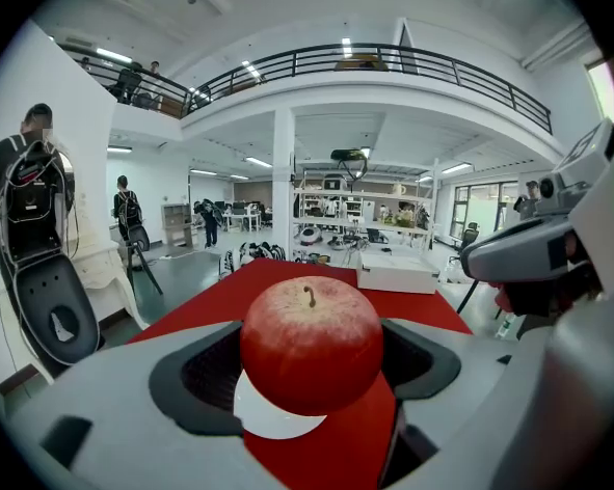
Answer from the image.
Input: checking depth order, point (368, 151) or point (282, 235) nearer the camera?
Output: point (282, 235)
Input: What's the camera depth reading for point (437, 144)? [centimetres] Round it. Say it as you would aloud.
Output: two hundred fifty-three centimetres
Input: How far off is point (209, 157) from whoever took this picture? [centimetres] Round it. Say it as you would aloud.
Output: four hundred twenty-three centimetres
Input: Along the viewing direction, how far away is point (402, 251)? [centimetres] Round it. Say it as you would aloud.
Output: two hundred ten centimetres
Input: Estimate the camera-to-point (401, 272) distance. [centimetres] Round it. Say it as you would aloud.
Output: forty centimetres
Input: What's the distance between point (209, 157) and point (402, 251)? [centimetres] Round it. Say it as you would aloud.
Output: five hundred eighty-four centimetres
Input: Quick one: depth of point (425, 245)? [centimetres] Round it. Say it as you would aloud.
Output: one hundred eighty-three centimetres
